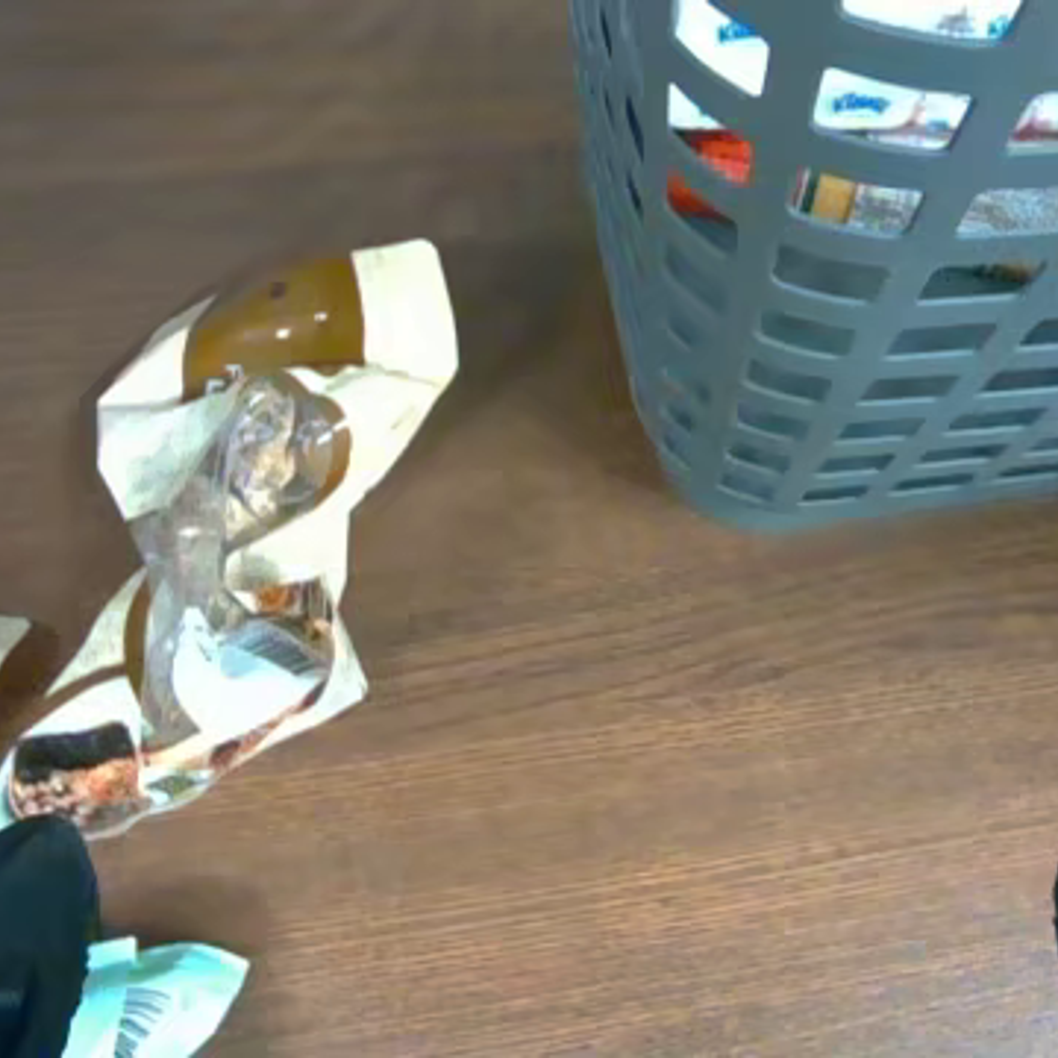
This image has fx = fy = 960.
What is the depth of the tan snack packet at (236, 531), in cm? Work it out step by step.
Real size: about 19.5 cm
Endpoints: (149, 812), (320, 262)
Size in pixels = sqrt((320 - 149)^2 + (812 - 262)^2) = 576 px
Depth = focal length * real size / size in pixels = 960 * 19.5 / 576 = 32.5 cm
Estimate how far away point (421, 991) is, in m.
0.286
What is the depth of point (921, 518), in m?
0.366
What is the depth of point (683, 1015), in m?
0.286
